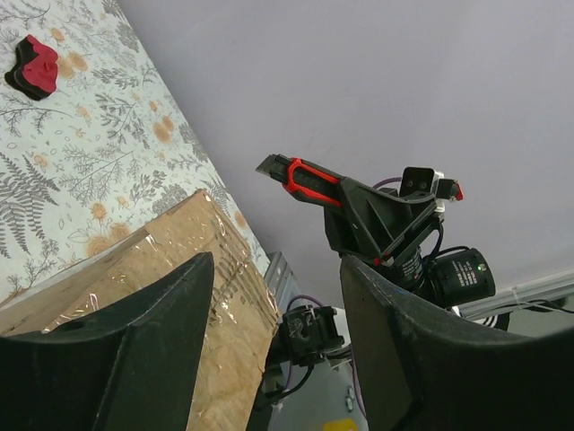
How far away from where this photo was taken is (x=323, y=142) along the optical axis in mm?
725

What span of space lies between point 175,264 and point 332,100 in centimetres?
59.4

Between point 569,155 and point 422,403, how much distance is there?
0.79 m

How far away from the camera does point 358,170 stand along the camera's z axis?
0.73 meters

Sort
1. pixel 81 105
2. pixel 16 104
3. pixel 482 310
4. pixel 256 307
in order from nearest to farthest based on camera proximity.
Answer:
pixel 256 307, pixel 16 104, pixel 81 105, pixel 482 310

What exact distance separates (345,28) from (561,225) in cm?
58.1

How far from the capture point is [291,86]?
2.278ft

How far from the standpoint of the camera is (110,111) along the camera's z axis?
51.5 centimetres

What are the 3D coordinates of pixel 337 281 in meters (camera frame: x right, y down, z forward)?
(0.140, 0.152, 0.857)

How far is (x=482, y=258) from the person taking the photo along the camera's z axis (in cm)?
37.2

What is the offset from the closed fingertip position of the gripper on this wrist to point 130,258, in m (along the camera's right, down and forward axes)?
(-0.063, -0.001, 0.001)

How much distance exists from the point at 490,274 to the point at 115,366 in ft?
1.29

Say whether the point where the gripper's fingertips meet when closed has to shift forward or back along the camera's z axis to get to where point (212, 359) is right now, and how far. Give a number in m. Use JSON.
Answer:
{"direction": "forward", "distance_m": 0.025}

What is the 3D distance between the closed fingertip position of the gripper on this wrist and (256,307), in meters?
0.09

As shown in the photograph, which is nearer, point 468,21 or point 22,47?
point 22,47

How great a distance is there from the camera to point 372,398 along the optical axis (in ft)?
0.32

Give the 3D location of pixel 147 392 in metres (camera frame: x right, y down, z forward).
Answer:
(-0.029, 0.039, 0.077)

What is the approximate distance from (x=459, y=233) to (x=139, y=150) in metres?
0.65

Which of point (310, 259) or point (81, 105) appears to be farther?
point (310, 259)

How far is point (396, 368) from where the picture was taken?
0.08 metres

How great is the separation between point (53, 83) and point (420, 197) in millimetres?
437

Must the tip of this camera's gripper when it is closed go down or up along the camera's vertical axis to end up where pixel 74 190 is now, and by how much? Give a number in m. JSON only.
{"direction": "up", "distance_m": 0.050}

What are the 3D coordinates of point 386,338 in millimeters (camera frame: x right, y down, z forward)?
(26, 29, 86)

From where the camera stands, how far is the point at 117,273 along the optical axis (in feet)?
0.47

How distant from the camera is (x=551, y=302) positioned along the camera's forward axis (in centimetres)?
73.8

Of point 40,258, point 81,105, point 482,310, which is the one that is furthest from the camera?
point 482,310

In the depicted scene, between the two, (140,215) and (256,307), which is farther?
(140,215)
